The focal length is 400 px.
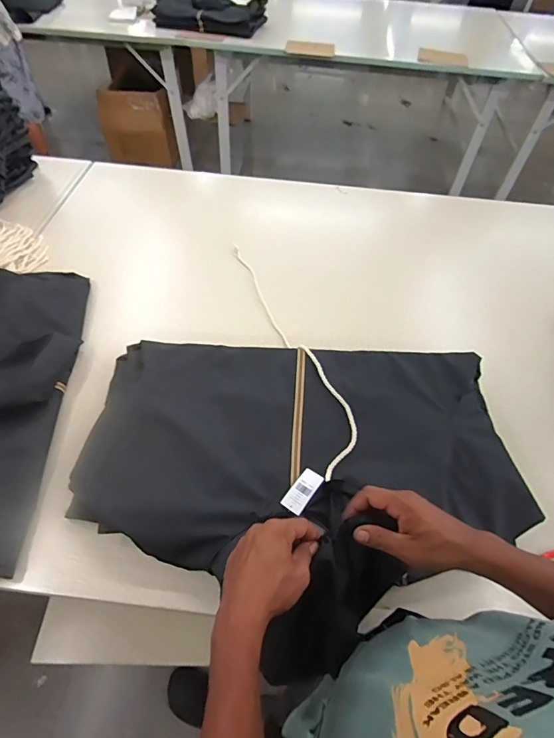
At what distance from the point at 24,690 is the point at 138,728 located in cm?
31.9

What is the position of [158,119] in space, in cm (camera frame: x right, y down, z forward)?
(-71.3, -149.9, 242.2)

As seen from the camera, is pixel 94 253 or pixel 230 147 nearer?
pixel 94 253

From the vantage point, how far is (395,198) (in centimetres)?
125.4

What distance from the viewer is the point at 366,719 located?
0.984 feet

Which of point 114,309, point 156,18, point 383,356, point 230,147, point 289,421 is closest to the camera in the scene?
point 289,421

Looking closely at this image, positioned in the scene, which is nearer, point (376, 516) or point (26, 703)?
point (376, 516)

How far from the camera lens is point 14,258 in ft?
3.177

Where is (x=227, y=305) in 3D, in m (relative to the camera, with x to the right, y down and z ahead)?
(-0.114, -0.146, 0.929)

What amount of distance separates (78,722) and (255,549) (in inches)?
43.53

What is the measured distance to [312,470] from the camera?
0.644 metres

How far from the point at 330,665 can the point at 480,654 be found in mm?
253

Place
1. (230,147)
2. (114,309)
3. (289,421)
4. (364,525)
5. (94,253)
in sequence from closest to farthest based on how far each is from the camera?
(364,525)
(289,421)
(114,309)
(94,253)
(230,147)

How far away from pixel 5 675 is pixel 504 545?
1.320 meters

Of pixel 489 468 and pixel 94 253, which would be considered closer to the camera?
pixel 489 468

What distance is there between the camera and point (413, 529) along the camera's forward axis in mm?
422

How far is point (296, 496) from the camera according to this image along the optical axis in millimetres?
606

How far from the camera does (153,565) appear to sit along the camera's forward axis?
1.987ft

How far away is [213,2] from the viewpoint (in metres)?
2.037

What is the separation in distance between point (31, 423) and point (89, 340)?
0.216 metres

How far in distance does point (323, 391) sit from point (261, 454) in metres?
0.165

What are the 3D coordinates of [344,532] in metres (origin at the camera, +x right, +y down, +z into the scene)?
(0.075, 0.181, 0.446)

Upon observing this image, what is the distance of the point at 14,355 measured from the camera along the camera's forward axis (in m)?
0.755
